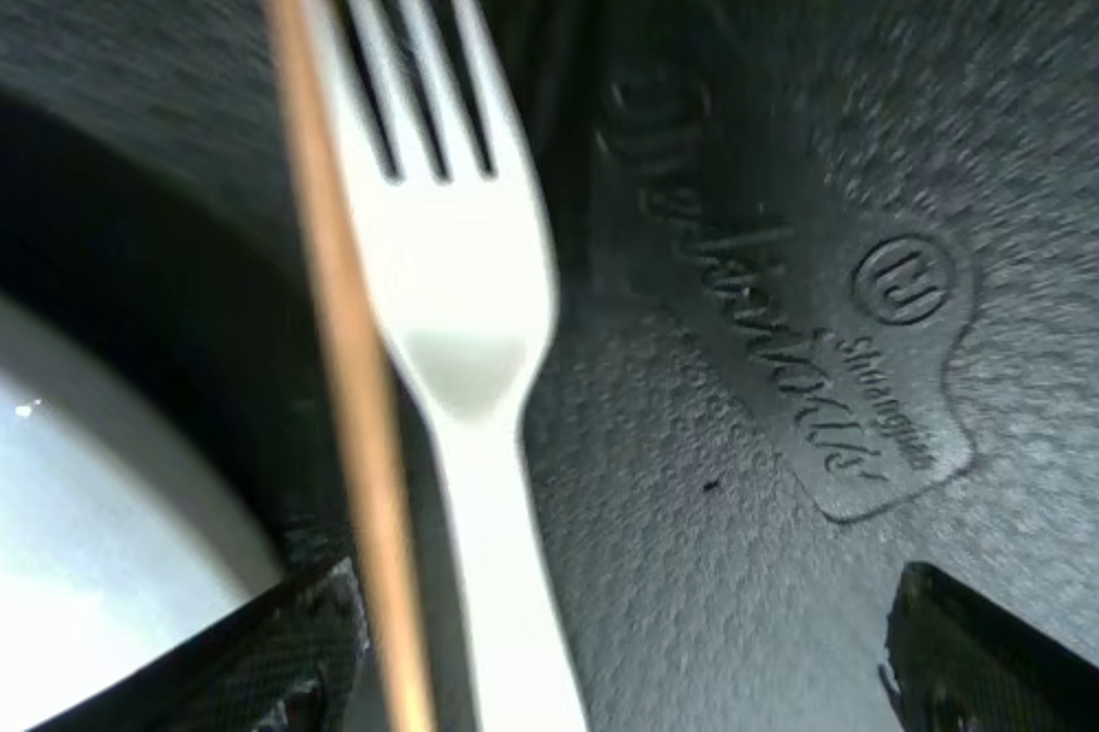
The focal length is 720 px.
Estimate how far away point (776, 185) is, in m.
0.099
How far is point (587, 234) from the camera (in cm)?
10.3
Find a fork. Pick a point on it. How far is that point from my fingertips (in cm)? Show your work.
Where the fingertips would meet: pixel (622, 596), depth: about 9.5 cm
Fork: pixel (447, 225), depth: about 9.5 cm
Forward = object depth - fingertip depth = 9.5 - 9.5 = 0.0 cm
Right of the fingertips: about -2.3 cm
Down from the fingertips: about -4.9 cm
Straight-line distance = sqrt(forward^2 + right^2 + down^2) = sqrt(0.0^2 + (-2.3)^2 + (-4.9)^2) = 5.4 cm
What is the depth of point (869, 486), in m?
0.121
